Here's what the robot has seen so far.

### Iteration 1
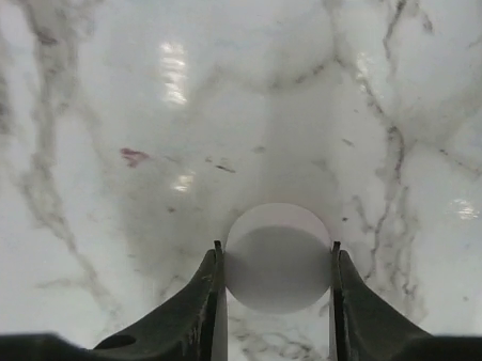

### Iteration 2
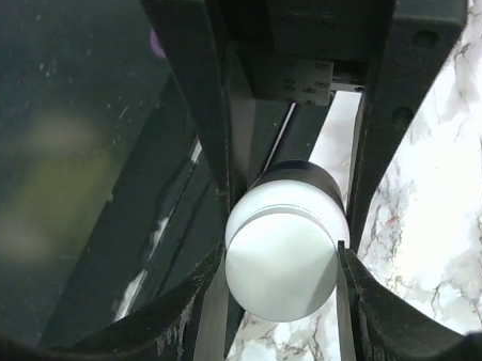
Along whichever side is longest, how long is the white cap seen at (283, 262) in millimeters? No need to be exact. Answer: approx. 53mm
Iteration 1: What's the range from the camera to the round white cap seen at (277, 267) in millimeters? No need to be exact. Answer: approx. 139mm
